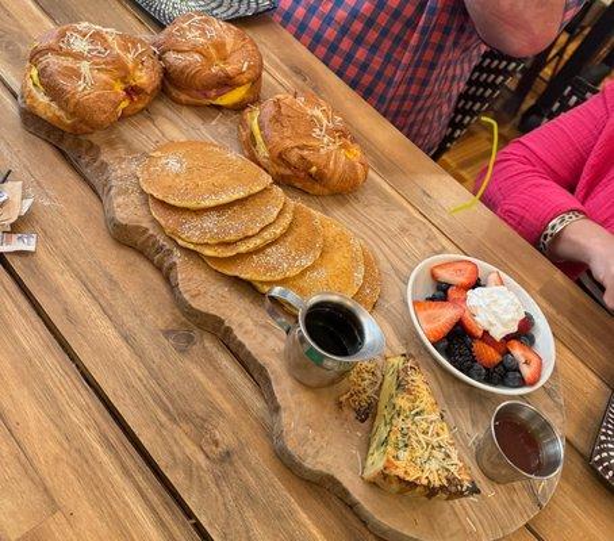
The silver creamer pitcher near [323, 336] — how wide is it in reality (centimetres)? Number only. 10.3
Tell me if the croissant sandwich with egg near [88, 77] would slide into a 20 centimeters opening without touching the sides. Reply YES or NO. YES
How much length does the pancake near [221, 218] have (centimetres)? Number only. 11.3
